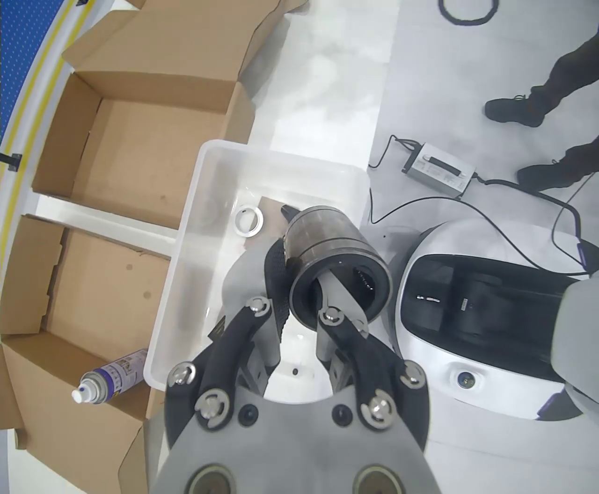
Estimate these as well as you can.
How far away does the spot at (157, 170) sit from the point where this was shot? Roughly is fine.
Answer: 37 cm
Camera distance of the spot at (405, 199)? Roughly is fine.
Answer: 106 cm
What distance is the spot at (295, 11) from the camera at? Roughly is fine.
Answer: 36 cm
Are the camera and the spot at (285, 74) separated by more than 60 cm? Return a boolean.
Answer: False
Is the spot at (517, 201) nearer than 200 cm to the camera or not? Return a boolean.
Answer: True
